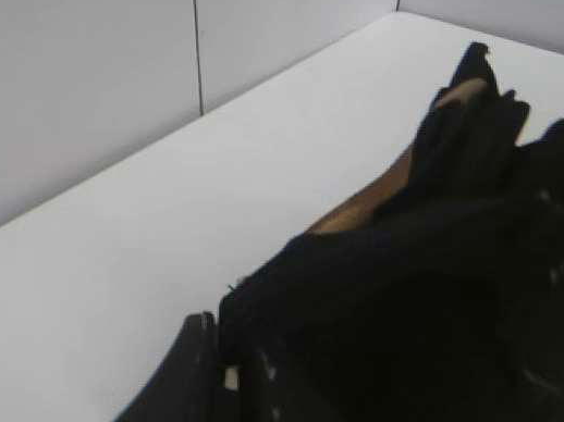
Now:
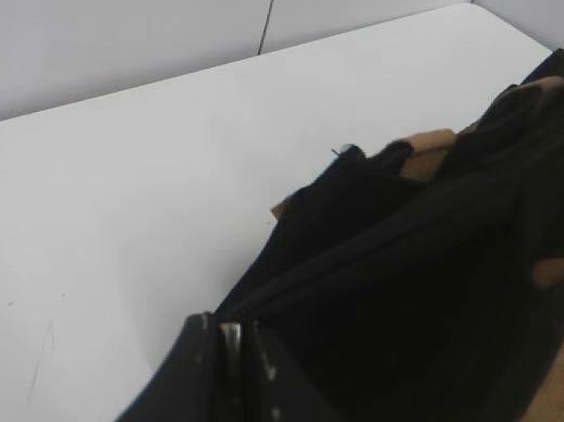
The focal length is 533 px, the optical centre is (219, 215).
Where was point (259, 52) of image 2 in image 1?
[201, 112]
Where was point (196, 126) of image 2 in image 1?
[150, 207]
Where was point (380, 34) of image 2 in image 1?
[314, 65]
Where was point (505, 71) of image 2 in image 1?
[448, 66]
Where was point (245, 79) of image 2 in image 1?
[190, 146]
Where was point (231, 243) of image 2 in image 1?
hidden
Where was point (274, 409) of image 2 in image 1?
on the gripper
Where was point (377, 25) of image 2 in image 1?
[309, 57]
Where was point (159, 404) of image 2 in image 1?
on the gripper
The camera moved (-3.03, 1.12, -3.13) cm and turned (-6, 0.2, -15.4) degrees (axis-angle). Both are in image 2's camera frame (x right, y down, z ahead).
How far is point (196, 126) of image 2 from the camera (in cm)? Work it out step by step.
Same point in image 1: (150, 207)
Lens distortion: small
Corrected for the turn = (150, 207) rotated by (6, -0.2, 15.4) degrees = (160, 133)
Shift in x = 160 − 196 = -36 px
Pixels from centre = 160 − 219 = -59 px
Depth = (focal length × move right − pixels from centre × move ahead) ÷ shift = (533 × (-3.03) − (-59) × (-3.13)) ÷ (-36) = (-1614.99 − 184.67) ÷ (-36) = -1799.66 ÷ (-36) = 50.0 cm
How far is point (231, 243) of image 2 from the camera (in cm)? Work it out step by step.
Same point in image 1: hidden, so can't triangulate
Estimated depth ≈ 41.9 cm
